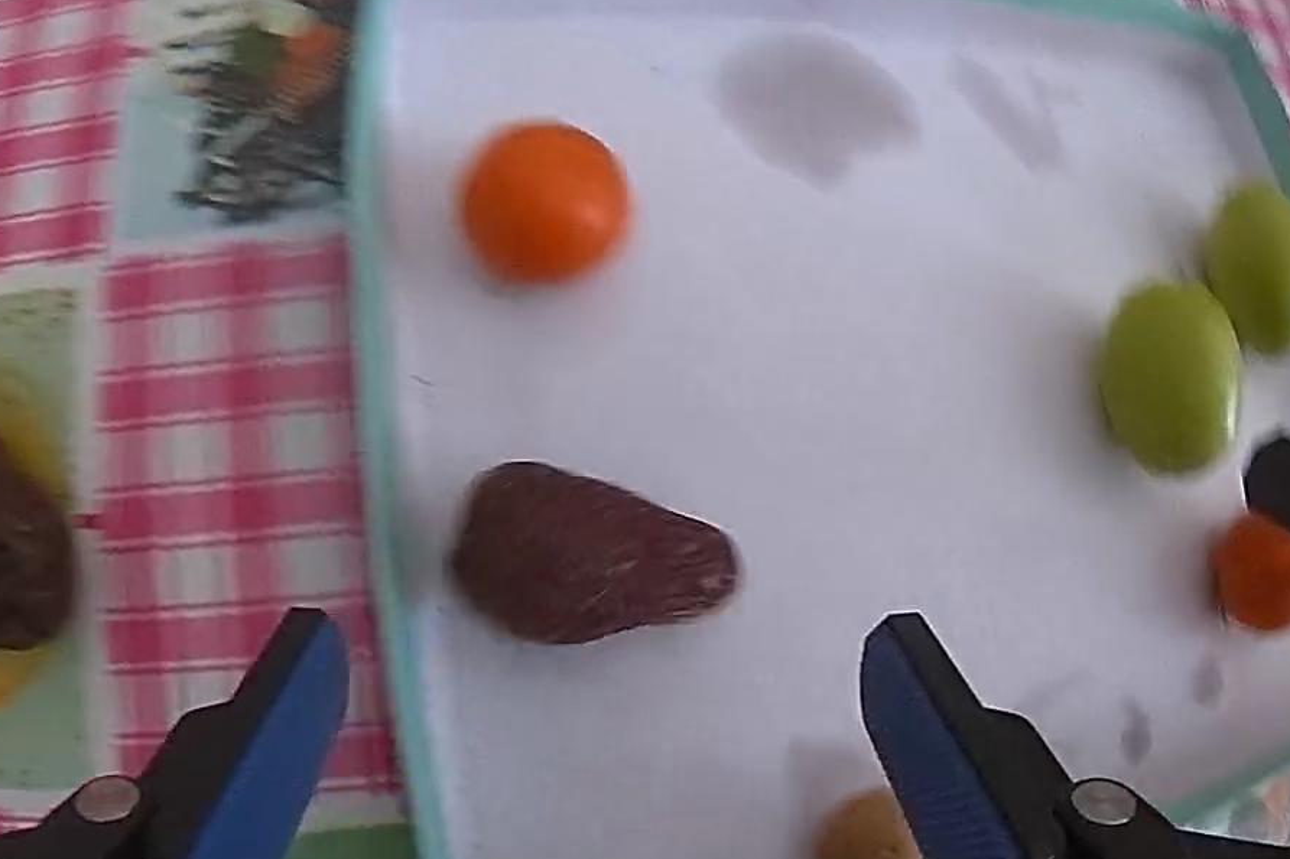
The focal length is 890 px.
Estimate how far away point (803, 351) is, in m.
0.202
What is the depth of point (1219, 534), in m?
0.204
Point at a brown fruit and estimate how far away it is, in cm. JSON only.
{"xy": [592, 556], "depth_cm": 15.5}
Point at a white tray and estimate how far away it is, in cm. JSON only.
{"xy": [871, 48], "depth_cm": 23.5}
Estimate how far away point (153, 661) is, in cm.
16.2
